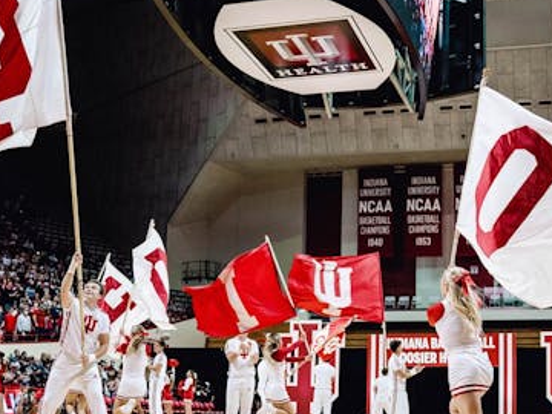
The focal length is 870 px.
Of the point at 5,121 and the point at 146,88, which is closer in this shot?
the point at 5,121

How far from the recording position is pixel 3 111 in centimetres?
655

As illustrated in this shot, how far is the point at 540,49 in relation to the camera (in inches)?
1116

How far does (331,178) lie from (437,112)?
583cm

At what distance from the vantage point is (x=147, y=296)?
15476 millimetres

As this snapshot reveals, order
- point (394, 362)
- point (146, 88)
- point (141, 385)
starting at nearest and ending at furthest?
point (141, 385) → point (394, 362) → point (146, 88)

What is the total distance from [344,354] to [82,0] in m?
17.6

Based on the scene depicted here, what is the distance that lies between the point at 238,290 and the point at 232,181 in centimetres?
2040

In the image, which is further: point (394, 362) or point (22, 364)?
point (22, 364)

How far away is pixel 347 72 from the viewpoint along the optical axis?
12.4 metres

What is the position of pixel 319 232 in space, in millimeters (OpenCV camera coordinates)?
(1706, 982, 33796)

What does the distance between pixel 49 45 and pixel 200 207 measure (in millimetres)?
28231

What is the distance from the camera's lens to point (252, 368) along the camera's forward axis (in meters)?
14.5

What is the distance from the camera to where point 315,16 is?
439 inches

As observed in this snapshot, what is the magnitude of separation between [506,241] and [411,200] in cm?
2523

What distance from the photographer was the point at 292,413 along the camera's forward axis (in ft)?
48.6

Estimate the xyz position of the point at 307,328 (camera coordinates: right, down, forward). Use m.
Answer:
(0.99, 3.79, 27.18)

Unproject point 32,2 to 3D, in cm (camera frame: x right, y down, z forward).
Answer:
(-180, -153, 690)

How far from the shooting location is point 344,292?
594 inches

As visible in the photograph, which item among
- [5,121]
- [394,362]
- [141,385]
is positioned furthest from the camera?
[394,362]

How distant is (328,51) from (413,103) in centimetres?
347

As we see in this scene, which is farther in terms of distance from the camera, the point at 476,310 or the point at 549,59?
the point at 549,59

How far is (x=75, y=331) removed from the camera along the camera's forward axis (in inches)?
400
